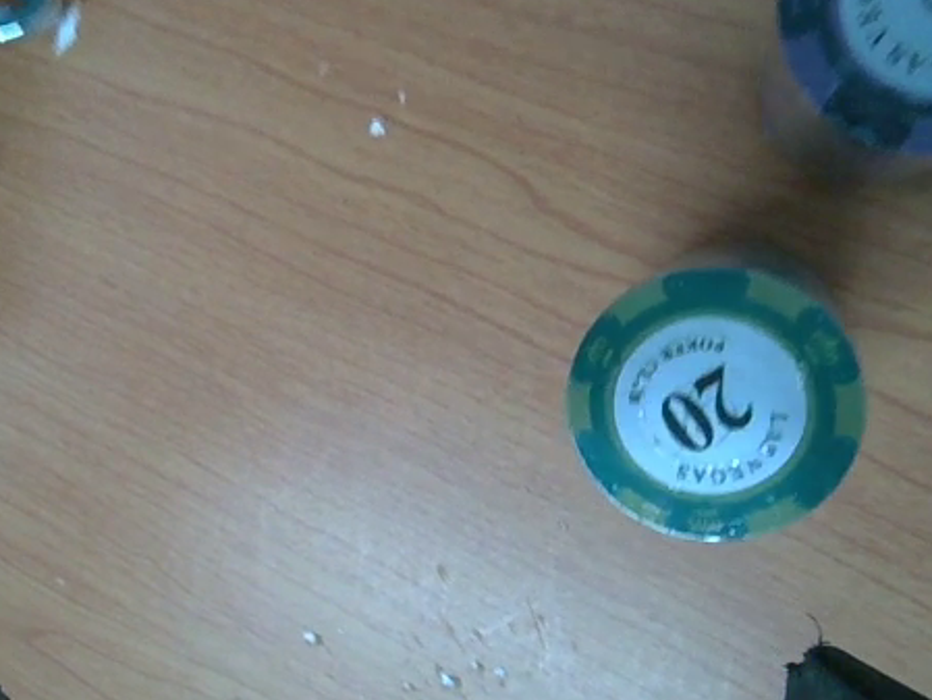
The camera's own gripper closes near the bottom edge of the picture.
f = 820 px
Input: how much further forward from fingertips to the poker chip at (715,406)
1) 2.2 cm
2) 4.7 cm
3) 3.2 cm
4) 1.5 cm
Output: 3
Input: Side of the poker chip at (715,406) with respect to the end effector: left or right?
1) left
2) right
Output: 2
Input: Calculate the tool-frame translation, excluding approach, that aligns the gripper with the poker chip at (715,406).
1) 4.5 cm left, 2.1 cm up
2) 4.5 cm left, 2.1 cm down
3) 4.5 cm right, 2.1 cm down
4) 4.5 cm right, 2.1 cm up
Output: 4
